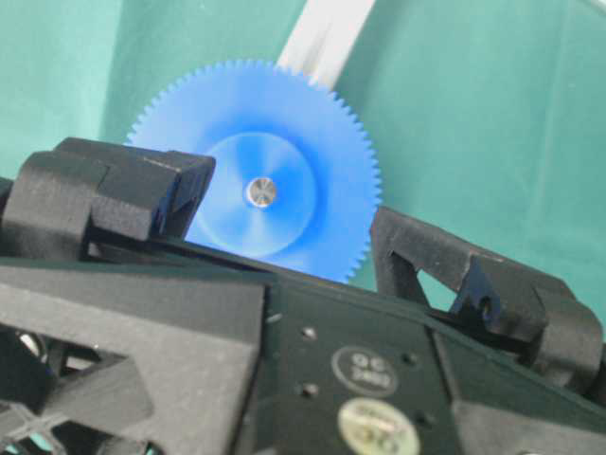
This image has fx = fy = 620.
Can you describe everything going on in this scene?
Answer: A black robotic gripper with two fingers reaches over a green surface. Just beyond it is a bright blue toothed gear with a metal shaft end showing at its centre. A pale strip extends from behind the gear toward the top of the view.
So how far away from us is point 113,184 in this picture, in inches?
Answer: About 4.8 in.
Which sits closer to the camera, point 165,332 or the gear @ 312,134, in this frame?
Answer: Point 165,332.
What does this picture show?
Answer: It shows a black gripper positioned over a blue gear on a green surface.
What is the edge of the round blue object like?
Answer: Its edge is lined with many small, evenly spaced teeth.
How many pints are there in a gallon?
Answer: There are eight pints in a gallon.
